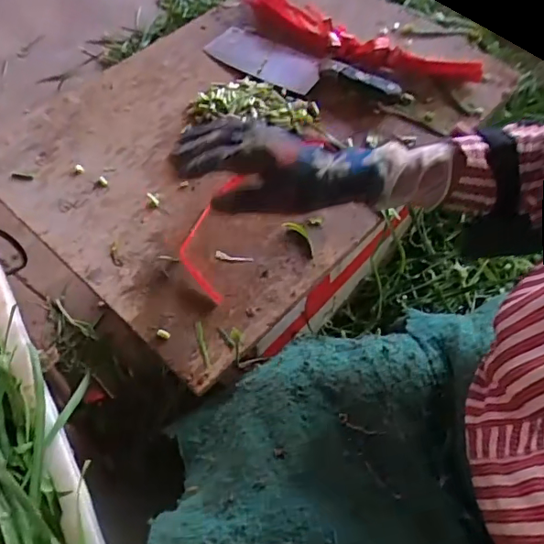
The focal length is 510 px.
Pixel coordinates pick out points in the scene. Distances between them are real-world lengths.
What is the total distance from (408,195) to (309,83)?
304 mm

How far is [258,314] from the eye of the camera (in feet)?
1.674

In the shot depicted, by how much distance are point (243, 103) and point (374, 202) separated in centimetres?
28.4

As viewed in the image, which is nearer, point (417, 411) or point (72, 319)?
point (417, 411)

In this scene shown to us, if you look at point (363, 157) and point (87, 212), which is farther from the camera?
point (87, 212)

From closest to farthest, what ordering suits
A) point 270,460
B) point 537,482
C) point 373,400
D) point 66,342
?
point 537,482 → point 270,460 → point 373,400 → point 66,342

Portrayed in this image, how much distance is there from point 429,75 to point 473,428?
1.596 ft

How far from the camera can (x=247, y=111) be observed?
25.28 inches

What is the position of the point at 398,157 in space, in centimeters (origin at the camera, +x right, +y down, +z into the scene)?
(10.8, -9.7, 43.5)

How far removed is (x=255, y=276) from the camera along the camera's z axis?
0.529 m

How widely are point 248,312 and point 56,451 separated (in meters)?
0.210

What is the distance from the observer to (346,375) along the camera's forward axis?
0.459m

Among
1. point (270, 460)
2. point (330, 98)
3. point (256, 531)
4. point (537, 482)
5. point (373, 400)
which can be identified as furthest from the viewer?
point (330, 98)

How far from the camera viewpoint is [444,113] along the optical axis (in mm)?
660

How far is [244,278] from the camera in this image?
0.528 metres

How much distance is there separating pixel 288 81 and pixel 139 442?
1.839 ft

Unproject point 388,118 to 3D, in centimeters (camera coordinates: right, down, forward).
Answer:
(14.9, -19.6, 65.4)

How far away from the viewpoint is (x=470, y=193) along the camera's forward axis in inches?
17.36

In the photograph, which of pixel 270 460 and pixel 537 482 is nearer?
pixel 537 482

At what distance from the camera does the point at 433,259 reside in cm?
81.0

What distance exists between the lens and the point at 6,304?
507mm

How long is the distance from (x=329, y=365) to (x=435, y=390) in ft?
0.323

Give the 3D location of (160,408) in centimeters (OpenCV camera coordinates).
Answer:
(-16.2, 19.8, 74.5)
